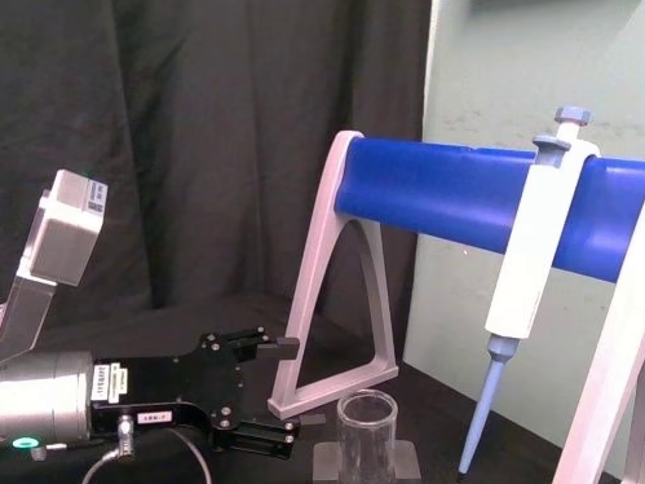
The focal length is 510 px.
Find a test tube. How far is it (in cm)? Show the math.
Location: (367, 412)
Edges: (339, 475), (394, 475)
Apparent size = 394 - 339 = 55 px
Physical size ≈ 1.5 cm
Distance from the camera = focal length · physical size / apparent size = 510 · 1.5 / 55 = 13.9 cm
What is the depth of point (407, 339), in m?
1.117
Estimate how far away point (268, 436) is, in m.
0.338
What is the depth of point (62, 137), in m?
0.640
